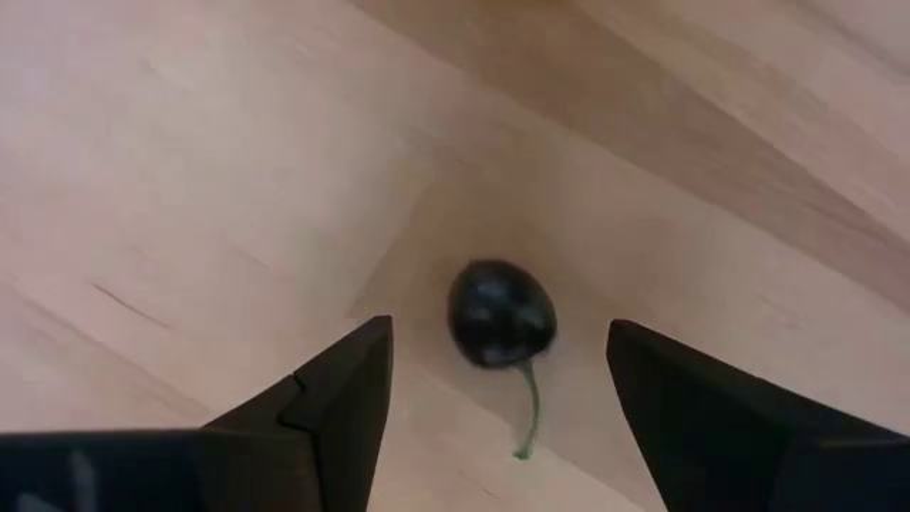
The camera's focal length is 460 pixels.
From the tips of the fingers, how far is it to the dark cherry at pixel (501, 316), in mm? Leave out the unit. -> 6
